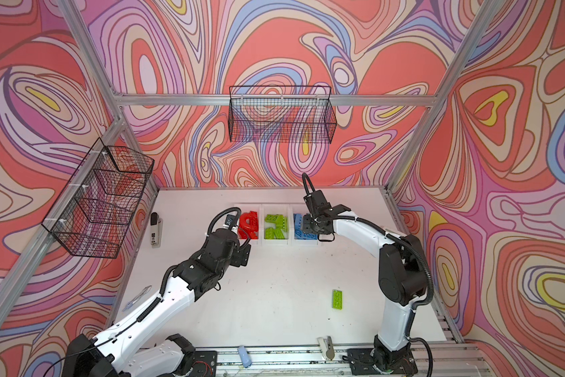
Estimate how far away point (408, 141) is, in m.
1.09
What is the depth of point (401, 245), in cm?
55.0
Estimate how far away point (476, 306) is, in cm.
77.6
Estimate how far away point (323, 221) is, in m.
0.71
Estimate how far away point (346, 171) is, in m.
1.22
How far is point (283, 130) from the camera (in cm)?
105.5
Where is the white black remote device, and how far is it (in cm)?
(156, 223), 104.0 cm
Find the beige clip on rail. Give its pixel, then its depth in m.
(327, 351), 0.752 m
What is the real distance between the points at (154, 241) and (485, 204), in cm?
114.8
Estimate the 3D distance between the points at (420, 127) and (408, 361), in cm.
87.6
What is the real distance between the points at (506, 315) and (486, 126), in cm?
54.3
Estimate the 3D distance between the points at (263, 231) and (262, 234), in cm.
1.0
